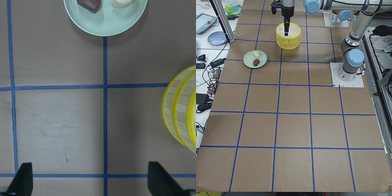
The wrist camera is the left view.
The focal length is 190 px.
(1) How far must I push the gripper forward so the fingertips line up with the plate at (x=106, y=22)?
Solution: 32.7 centimetres
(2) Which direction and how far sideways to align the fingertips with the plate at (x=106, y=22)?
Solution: Right 6.6 centimetres
